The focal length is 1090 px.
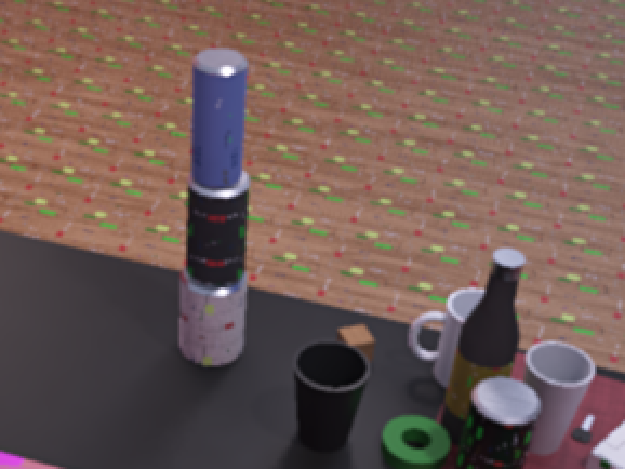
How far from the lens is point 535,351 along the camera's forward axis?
114.9 centimetres

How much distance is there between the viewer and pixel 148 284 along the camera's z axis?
1361 millimetres

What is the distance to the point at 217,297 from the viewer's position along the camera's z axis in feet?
3.88

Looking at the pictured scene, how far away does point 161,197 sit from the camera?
2.73m

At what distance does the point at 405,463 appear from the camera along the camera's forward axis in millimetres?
1120

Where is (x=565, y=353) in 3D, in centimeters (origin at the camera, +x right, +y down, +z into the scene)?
(26.5, 12.6, 115.8)

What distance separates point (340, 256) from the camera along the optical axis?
8.459ft

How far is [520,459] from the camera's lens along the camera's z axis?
1.07 meters

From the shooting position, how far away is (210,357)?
122.9cm

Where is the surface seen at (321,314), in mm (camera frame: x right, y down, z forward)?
(10, 99, 1340)

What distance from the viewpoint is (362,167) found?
2.93m

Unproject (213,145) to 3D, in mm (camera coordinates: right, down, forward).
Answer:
(-100, -88, 1089)
